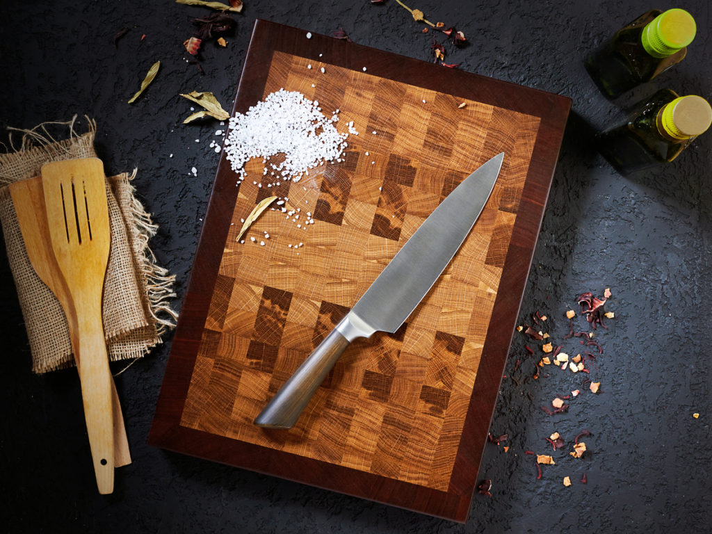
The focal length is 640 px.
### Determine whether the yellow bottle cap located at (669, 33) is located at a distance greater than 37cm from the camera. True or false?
True.

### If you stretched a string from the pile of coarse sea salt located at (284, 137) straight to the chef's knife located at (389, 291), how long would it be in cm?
~16.4cm.

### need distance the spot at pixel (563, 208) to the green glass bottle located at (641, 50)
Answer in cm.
~15.0cm.

